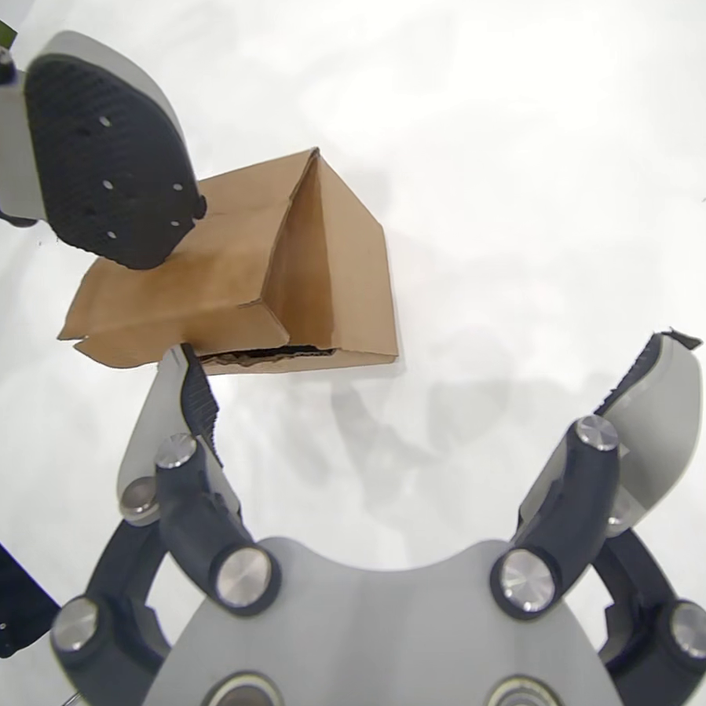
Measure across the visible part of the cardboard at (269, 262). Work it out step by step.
Physical size: about 13.1 cm
Edges: (82, 279), (386, 253)
Size in pixels = sqrt((386 - 82)^2 + (279 - 253)^2) = 305 px
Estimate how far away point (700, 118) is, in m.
0.186
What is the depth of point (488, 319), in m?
0.207
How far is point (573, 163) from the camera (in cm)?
20.2
